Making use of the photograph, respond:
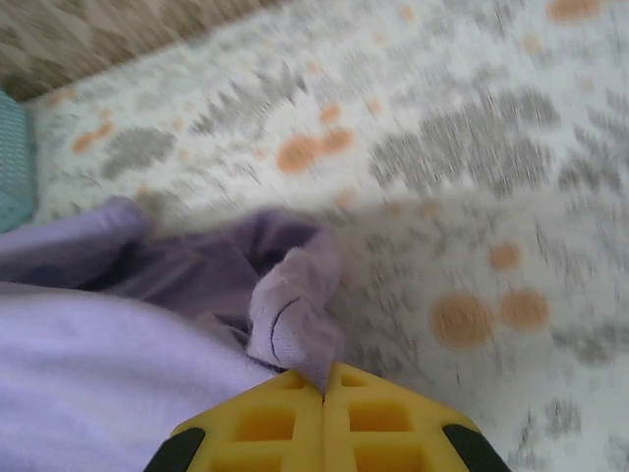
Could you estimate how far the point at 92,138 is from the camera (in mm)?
546

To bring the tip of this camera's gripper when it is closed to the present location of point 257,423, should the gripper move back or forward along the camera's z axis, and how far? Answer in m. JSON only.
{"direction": "back", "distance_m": 0.021}

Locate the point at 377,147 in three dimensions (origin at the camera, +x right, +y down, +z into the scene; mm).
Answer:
(55, -81, 351)

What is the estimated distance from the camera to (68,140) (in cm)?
57.1

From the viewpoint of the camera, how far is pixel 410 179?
0.323 meters

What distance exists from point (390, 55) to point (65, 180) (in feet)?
1.497

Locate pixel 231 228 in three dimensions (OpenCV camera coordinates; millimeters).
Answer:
(-80, -7, 359)

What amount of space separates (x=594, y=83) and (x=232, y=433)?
0.366 m

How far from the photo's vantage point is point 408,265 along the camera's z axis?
0.291m

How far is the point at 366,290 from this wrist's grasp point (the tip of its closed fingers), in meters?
0.204

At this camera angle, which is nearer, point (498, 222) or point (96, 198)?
point (498, 222)

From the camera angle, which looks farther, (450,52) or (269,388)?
(450,52)

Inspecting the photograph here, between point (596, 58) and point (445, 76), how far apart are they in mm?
117

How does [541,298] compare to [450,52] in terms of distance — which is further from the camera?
[450,52]

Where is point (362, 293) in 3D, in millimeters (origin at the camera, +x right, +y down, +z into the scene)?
(34, 44, 295)

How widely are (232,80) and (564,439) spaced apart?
0.479 metres

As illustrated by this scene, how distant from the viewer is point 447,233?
0.952 feet

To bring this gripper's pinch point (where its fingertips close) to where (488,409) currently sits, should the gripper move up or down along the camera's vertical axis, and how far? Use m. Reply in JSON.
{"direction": "down", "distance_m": 0.070}

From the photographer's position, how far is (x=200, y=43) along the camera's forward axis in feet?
1.815

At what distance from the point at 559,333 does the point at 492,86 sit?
8.50 inches

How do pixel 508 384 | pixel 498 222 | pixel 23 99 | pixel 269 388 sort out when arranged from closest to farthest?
pixel 269 388 → pixel 508 384 → pixel 498 222 → pixel 23 99

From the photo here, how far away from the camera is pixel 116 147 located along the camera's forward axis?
51.2 centimetres

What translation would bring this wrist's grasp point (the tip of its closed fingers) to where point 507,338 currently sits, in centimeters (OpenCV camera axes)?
(12.1, 3.0, 15.1)

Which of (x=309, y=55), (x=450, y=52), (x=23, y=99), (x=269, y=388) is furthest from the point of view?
(x=23, y=99)

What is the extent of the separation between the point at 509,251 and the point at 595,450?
12.3 centimetres

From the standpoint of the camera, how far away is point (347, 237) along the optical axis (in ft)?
1.052

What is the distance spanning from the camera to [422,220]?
0.303 meters
